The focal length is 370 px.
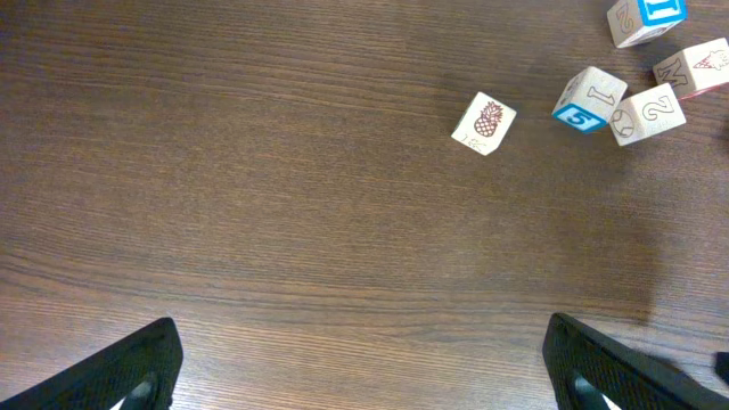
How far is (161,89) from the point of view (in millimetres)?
298

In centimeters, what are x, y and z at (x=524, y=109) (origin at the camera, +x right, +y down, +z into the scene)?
(12.4, -7.5, 28.6)

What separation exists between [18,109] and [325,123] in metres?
0.254

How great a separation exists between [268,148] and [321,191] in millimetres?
55

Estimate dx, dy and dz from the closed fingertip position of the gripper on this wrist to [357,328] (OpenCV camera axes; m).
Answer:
(-0.005, 0.059, 0.183)

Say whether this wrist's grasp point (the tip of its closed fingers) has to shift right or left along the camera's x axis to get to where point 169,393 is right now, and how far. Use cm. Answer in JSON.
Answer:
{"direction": "left", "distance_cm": 4.7}

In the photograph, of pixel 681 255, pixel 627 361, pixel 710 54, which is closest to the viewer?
pixel 627 361

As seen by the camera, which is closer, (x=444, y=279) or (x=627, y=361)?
(x=627, y=361)

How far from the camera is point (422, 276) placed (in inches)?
11.01

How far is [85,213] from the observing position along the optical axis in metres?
0.293

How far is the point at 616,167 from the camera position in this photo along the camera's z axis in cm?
28.0

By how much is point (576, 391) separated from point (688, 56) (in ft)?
0.937

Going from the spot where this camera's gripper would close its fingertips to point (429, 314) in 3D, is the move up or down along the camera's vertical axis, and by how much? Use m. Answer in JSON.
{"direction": "down", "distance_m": 0.048}

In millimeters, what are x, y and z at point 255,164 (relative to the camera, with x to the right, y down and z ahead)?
(-86, -33, 291)

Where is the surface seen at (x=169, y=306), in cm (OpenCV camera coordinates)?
(-15.2, 7.8, 28.5)

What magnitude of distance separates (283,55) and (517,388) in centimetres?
31.4

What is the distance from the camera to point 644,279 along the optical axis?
0.897ft

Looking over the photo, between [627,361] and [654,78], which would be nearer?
[627,361]

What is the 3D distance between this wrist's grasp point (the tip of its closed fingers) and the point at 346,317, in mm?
191

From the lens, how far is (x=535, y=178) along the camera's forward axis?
282mm

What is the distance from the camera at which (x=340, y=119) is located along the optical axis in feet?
0.954

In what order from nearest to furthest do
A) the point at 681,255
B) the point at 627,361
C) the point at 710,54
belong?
the point at 627,361
the point at 710,54
the point at 681,255

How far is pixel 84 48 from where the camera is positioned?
0.994ft

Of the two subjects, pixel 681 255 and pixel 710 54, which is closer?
pixel 710 54

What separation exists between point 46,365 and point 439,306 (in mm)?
307

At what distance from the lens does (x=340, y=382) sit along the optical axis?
276 millimetres

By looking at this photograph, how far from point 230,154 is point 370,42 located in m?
0.142
